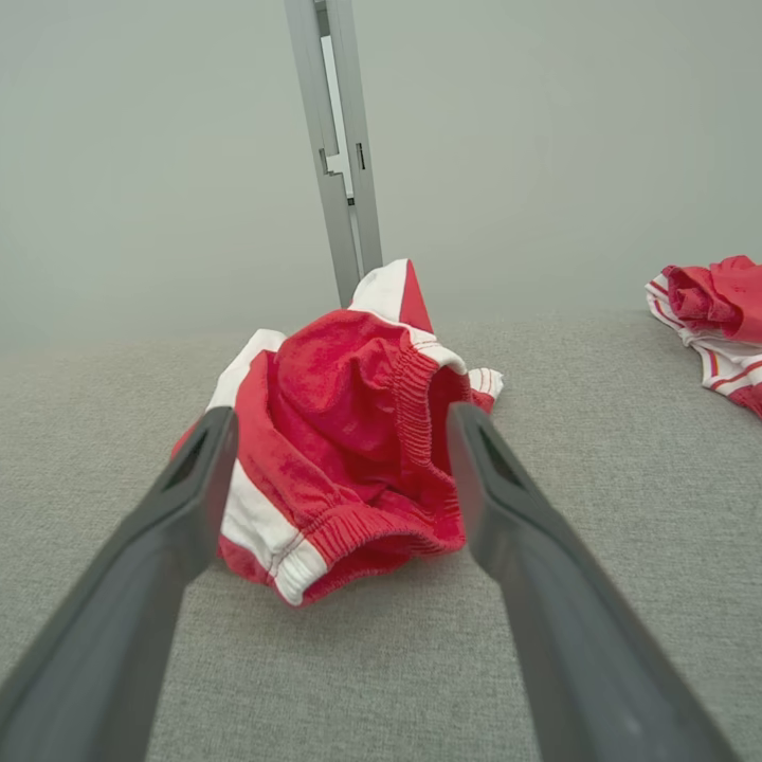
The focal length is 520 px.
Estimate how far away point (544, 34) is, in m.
0.62
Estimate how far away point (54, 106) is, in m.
0.80
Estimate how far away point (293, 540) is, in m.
0.19
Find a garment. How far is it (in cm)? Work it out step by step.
Location: (340, 393)
Edge pixels: (293, 335), (409, 556)
Size in the image = sqrt((409 - 293)**2 + (556 - 335)**2) = 250 px
Physical size ~ 11.6 cm
Distance = focal length * physical size / size in the image = 520 * 11.6 / 250 = 24.1 cm
